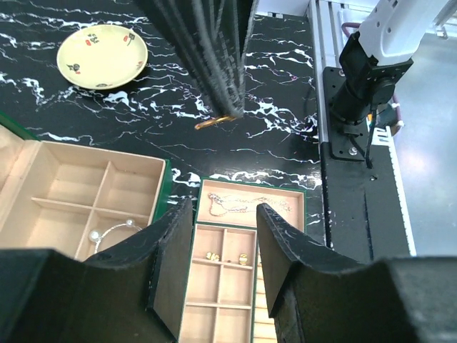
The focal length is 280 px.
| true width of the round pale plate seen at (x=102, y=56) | 0.151 metres |
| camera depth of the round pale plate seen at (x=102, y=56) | 0.501 metres |
